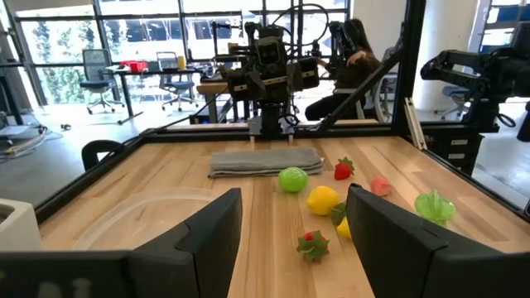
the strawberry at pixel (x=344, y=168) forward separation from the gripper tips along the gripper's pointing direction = 377 millimetres
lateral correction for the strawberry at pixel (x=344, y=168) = Right
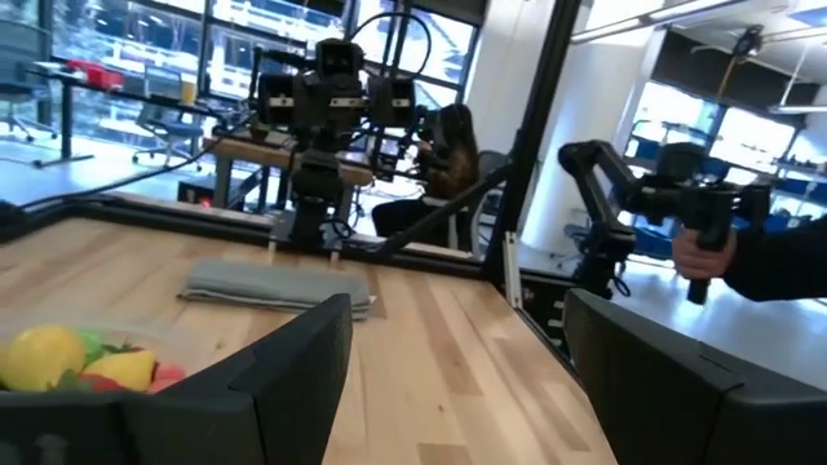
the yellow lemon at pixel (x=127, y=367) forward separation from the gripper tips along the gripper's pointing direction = 151 millimetres
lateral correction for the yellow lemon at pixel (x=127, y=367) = Left
